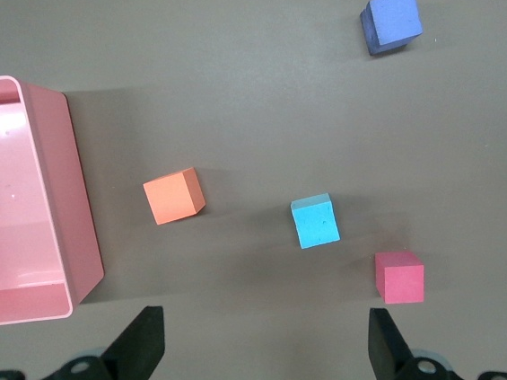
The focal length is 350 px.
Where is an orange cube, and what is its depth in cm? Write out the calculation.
Position in the image: (174, 194)
Edge pixels: (150, 204), (200, 188)
Size in pixels = sqrt((200 - 150)^2 + (204 - 188)^2) = 52 px
Physical size ≈ 7.7 cm
Depth = focal length * physical size / size in pixels = 350 * 7.7 / 52 = 51.8 cm
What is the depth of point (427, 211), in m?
0.555
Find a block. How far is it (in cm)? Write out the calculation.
Position in the image: (389, 18)
Edge pixels: (364, 29), (417, 13)
Size in pixels = sqrt((417 - 364)^2 + (29 - 13)^2) = 55 px
Physical size ≈ 7.3 cm
Depth = focal length * physical size / size in pixels = 350 * 7.3 / 55 = 46.5 cm
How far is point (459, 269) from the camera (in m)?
0.572
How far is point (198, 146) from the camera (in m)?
0.537
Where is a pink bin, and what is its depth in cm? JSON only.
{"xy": [50, 260], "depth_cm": 56.5}
